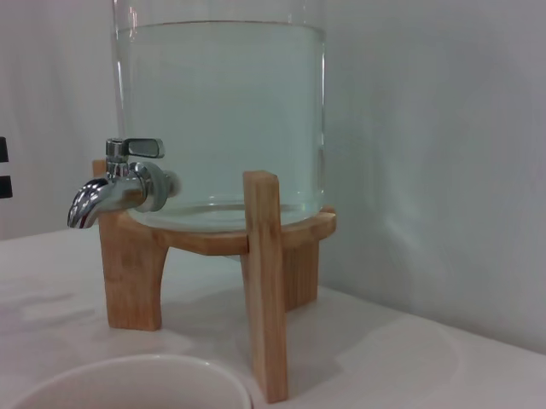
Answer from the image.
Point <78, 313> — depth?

Roughly 47.4 cm from the viewpoint.

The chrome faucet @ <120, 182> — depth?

Roughly 32.2 cm from the viewpoint.

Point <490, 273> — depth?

Roughly 41.3 cm from the viewpoint.

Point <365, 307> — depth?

Roughly 48.2 cm from the viewpoint.

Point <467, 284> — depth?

Roughly 42.8 cm from the viewpoint.

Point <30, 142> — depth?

Roughly 101.6 cm from the viewpoint.

